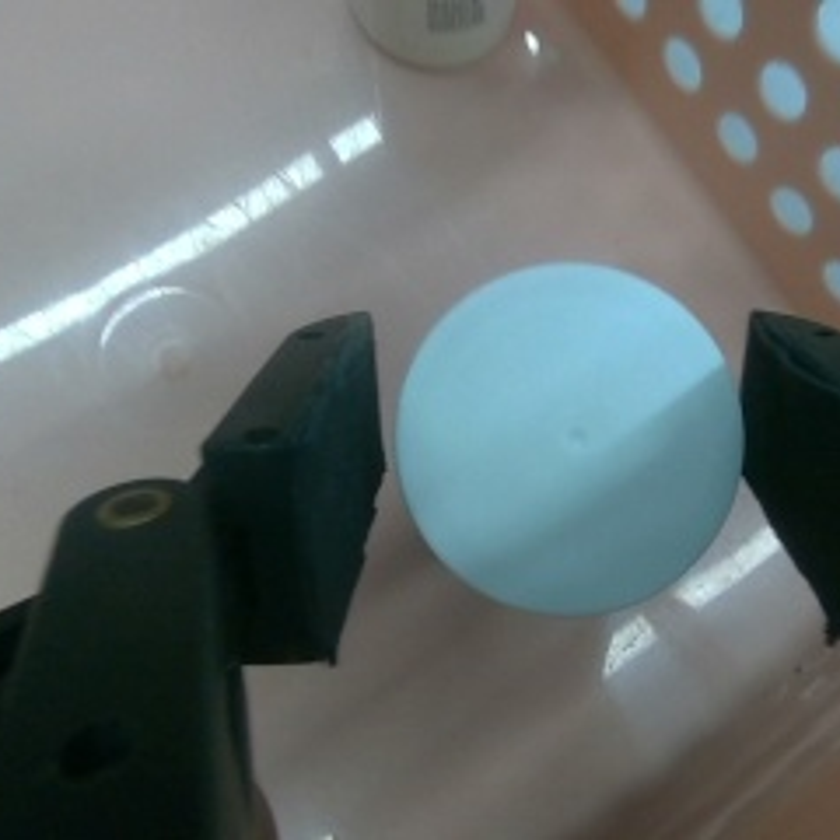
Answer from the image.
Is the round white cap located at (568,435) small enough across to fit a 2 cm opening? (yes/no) no
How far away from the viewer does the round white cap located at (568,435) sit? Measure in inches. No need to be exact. 3
